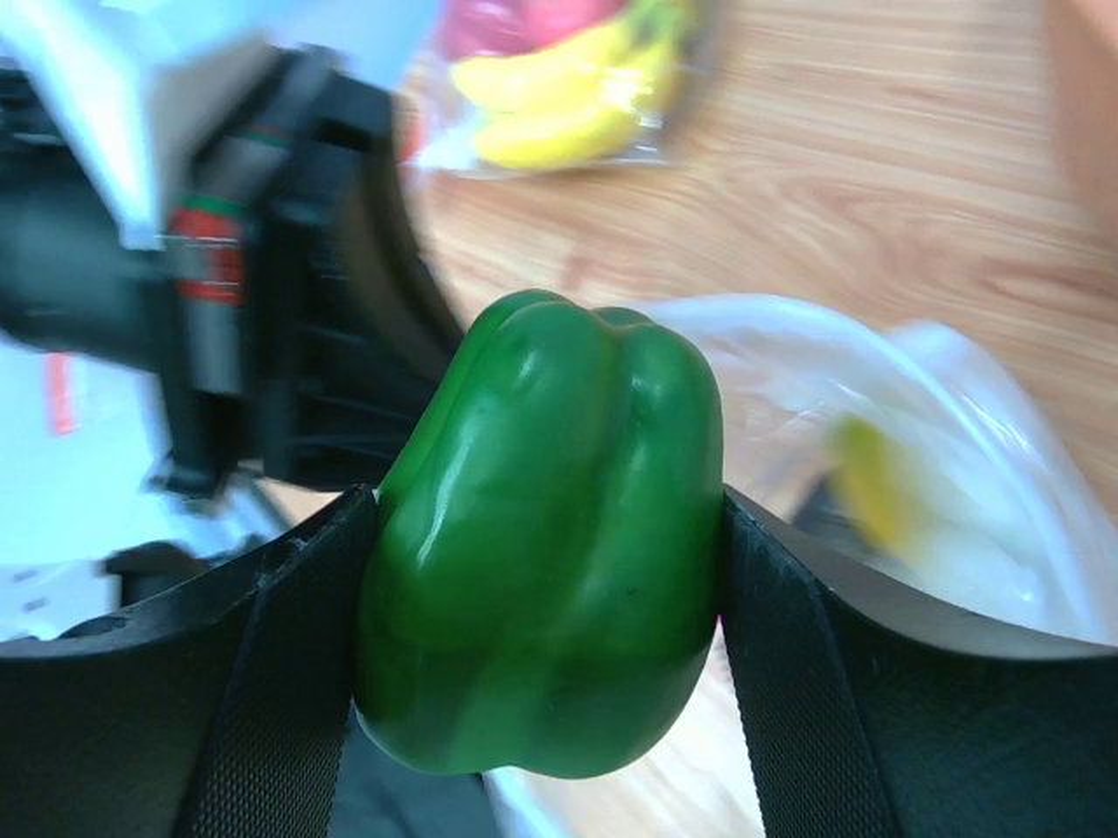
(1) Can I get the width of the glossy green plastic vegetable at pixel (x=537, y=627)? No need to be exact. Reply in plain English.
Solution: The glossy green plastic vegetable at pixel (x=537, y=627) measures 6 centimeters across.
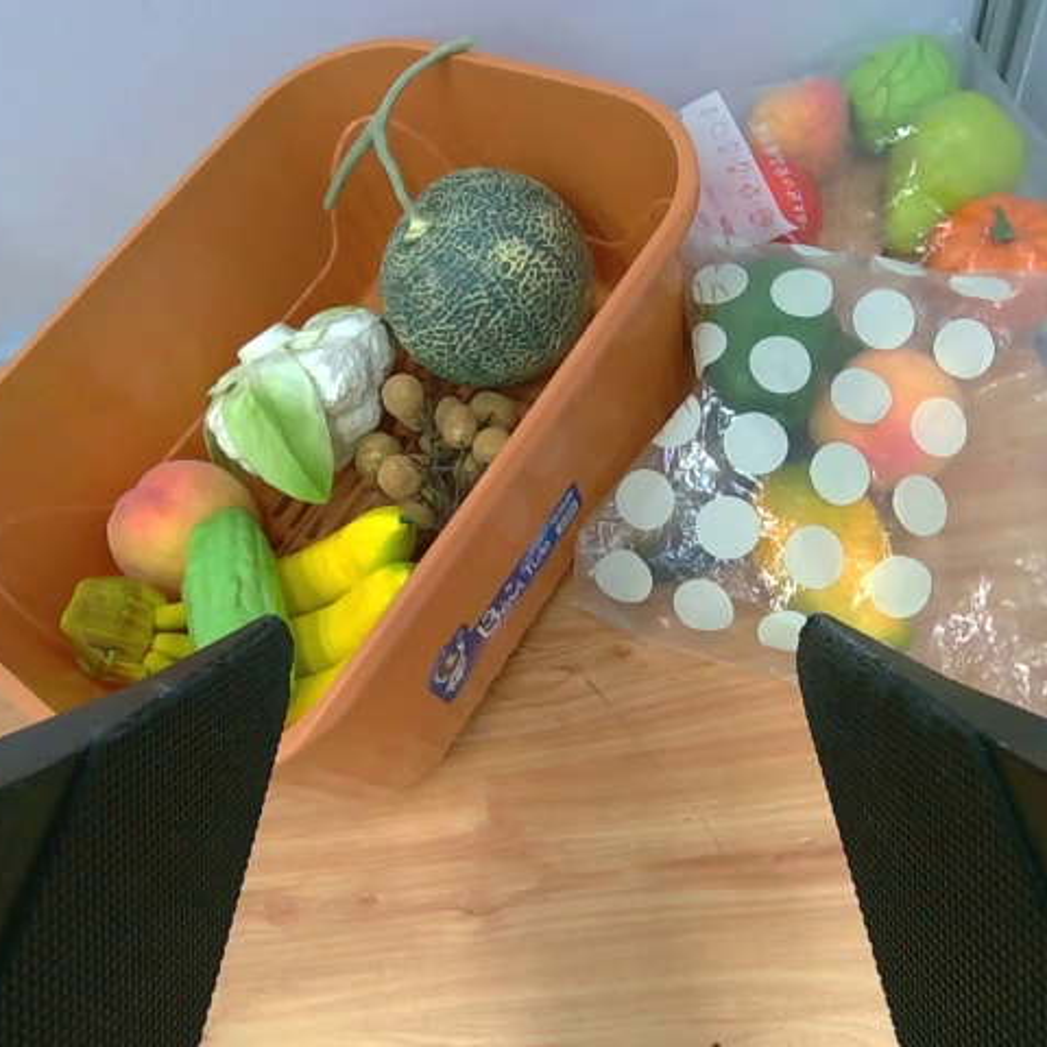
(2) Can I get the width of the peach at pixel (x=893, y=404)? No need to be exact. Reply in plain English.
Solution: The peach at pixel (x=893, y=404) measures 7 centimeters across.
